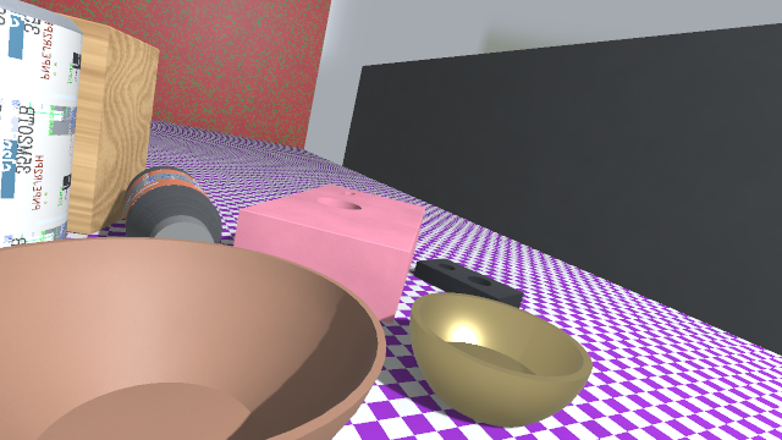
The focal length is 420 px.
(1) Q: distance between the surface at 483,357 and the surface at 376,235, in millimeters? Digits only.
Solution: 93
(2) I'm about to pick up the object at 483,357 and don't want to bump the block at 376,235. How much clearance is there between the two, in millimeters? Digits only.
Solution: 25
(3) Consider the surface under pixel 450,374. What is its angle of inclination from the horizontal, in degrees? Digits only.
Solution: 73
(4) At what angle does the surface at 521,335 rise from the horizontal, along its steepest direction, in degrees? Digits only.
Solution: 71
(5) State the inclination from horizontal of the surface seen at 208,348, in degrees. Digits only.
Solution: 51
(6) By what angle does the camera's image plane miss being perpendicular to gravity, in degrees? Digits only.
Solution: 80
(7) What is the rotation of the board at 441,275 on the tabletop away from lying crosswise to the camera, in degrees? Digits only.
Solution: 44
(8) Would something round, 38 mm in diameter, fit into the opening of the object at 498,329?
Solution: yes
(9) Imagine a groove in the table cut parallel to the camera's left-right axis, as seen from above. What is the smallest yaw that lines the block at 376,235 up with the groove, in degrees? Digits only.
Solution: 83
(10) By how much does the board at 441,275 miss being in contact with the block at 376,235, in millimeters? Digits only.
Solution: 5
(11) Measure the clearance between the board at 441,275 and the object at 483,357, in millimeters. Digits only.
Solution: 63
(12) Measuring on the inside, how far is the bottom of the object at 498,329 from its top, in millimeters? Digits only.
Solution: 23
